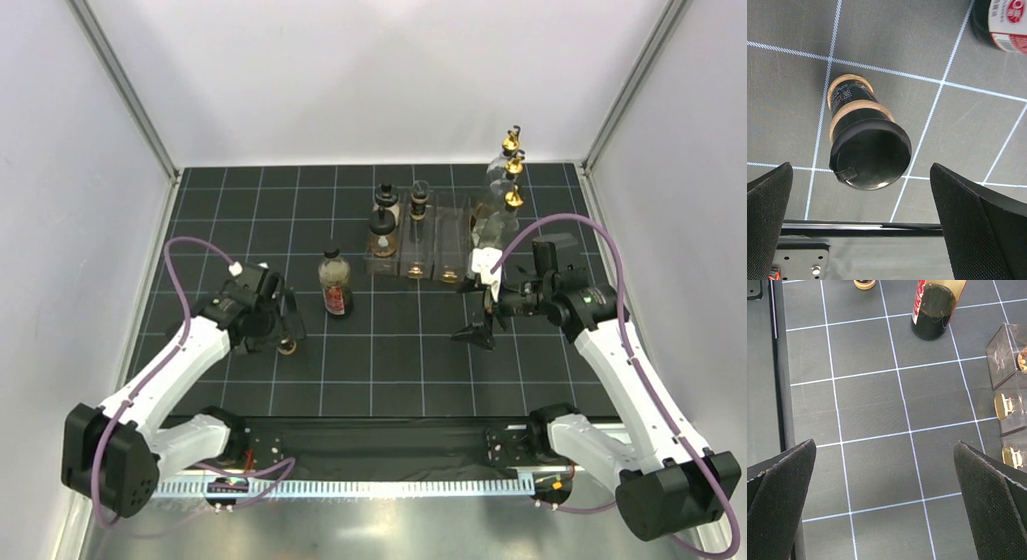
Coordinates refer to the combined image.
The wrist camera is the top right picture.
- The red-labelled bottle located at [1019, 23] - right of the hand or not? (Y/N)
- Y
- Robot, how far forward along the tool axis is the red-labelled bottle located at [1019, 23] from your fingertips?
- Approximately 6.4 cm
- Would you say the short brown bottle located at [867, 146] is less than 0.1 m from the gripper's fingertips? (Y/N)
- Y
